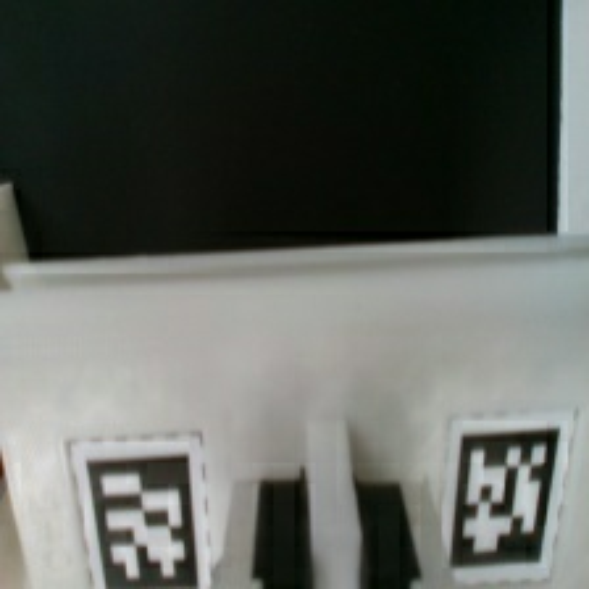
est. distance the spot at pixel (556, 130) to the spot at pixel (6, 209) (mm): 169
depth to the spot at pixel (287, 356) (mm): 103
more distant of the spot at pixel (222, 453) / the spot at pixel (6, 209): spot at pixel (6, 209)
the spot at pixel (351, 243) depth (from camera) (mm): 133
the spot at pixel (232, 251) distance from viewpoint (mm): 133
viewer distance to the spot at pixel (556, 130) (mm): 127
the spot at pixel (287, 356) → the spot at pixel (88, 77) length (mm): 76
